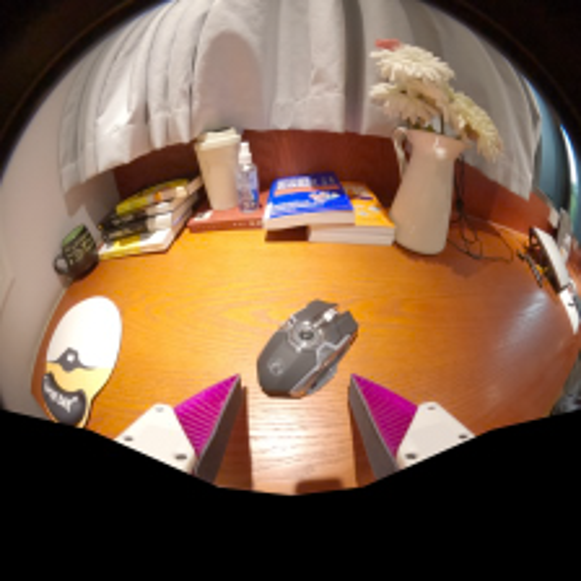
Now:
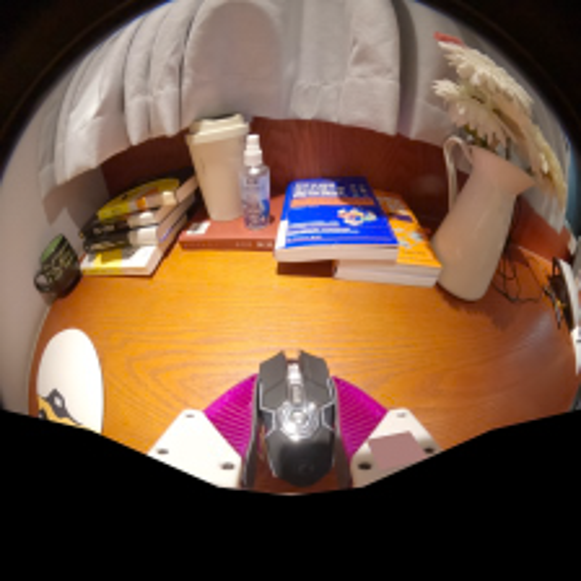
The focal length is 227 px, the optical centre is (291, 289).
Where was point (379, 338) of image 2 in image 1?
[345, 277]
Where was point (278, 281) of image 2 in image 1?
[266, 246]
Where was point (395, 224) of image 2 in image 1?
[357, 202]
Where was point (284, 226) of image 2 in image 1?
[269, 207]
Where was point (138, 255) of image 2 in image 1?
[155, 236]
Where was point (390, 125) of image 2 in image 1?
[338, 126]
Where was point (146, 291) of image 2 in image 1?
[162, 262]
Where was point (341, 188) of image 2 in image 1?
[314, 179]
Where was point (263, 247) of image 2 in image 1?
[254, 225]
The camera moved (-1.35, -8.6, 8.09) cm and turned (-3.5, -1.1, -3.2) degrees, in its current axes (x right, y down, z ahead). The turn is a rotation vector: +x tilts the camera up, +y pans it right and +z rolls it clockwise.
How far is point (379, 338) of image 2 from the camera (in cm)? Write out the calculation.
Match in image 1: (345, 277)
Lens distortion: too large to triangulate
Estimated depth ≈ 23.2 cm
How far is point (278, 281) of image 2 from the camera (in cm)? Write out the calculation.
Match in image 1: (266, 246)
Lens distortion: small
Without the rotation = (266, 246) rotated by (3.5, 1.1, 3.2) degrees = (273, 230)
Disparity in y = 230 - 281 = -51 px
Pixels from centre = 230 - 289 = -59 px
Depth = (focal length * move down - pixels from centre * move ahead) / disparity = (227 * (-8.6) - (-59) * 8.09) / (-51) = (-1952.2 - (-477.31)) / (-51) = -1474.89 / (-51) = 28.9 cm
